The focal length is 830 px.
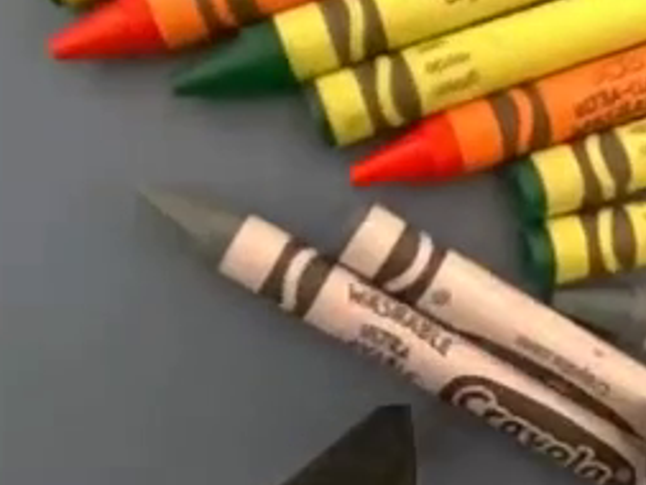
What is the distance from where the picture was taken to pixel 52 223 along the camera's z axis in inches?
4.36

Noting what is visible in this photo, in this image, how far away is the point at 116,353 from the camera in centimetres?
11.1

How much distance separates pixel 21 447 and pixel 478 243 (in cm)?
6.5

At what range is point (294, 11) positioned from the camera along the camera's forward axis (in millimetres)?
104

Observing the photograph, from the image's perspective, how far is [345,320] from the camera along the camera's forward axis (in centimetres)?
10.4

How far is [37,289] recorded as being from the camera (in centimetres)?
11.1

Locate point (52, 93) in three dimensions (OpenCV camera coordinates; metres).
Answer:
(-0.032, -0.018, 0.110)

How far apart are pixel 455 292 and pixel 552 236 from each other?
14 millimetres

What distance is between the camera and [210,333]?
11.1 centimetres

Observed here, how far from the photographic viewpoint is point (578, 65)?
10.4 centimetres

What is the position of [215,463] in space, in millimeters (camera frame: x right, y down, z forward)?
(-14, 29, 111)

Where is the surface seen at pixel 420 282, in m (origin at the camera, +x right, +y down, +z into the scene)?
(0.012, 0.005, 0.104)

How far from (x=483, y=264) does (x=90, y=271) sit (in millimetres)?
50

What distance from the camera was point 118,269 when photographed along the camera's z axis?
0.363 ft

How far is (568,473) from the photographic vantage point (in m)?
0.110

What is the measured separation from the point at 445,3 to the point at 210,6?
2.8 cm

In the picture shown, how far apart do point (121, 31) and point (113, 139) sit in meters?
0.013

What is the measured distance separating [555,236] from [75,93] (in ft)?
0.203
